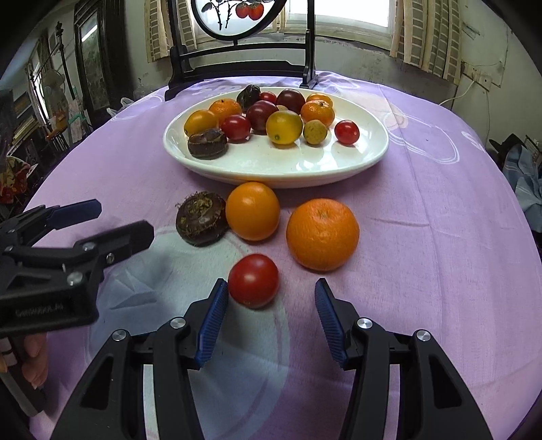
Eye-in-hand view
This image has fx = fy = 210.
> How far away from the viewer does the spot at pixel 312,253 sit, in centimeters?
Roughly 11.7 centimeters from the viewpoint.
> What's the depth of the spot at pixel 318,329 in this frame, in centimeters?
The camera is 11.1 centimeters from the spot at pixel 318,329.
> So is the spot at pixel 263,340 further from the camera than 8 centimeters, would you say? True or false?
true
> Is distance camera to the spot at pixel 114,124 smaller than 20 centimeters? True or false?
false
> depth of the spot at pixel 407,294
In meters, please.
The spot at pixel 407,294 sits about 0.118 meters away.
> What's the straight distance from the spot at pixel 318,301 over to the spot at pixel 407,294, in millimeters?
69 millimeters or so.
